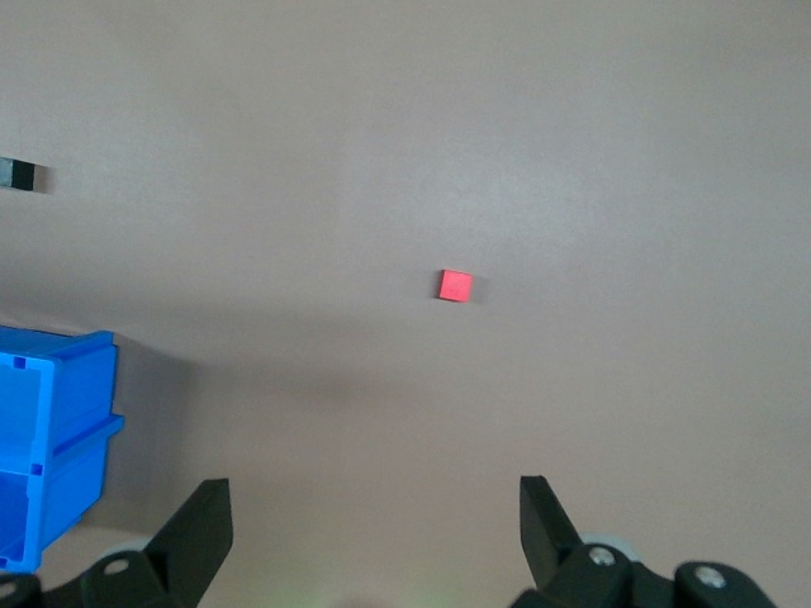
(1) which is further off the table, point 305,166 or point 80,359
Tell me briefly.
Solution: It's point 80,359.
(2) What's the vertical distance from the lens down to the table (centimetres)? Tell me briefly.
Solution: It's 64.7 centimetres up.
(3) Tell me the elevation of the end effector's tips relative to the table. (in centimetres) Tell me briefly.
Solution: I'd estimate 49.2 centimetres.
